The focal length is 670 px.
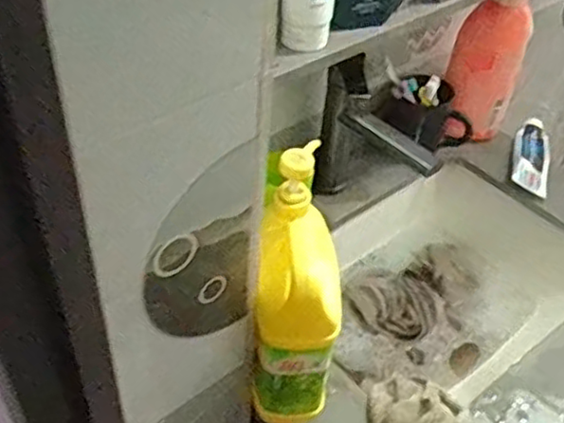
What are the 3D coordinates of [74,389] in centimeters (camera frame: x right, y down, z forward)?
(-13.1, 11.2, 41.5)

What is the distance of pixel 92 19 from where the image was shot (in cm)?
29.1

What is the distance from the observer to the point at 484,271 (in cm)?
99.1

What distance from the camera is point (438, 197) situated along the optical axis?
3.428 feet

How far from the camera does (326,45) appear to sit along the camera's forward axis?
27.56 inches

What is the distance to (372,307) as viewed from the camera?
35.71 inches

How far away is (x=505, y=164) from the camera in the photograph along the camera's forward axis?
3.259ft

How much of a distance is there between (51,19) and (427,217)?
843mm

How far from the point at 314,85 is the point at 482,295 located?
37.5cm

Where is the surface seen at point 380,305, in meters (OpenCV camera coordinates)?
(0.132, 0.127, 0.911)

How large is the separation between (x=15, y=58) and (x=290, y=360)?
381 millimetres

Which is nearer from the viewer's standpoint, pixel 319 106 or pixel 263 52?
pixel 263 52

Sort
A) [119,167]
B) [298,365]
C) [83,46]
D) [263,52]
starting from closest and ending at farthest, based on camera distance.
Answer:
[83,46], [119,167], [263,52], [298,365]

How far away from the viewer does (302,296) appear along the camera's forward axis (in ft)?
1.712

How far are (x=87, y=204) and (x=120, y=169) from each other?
0.087 ft

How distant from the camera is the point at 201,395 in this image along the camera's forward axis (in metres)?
0.594

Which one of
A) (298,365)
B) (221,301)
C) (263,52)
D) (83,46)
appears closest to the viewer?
(83,46)

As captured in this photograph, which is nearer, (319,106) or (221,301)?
(221,301)

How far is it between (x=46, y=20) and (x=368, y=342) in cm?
69.4

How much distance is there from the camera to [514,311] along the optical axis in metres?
0.931

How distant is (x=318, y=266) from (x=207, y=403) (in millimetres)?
177

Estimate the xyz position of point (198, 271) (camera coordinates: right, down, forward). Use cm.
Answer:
(-6.0, 4.3, 47.9)

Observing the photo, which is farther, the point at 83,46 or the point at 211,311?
the point at 211,311
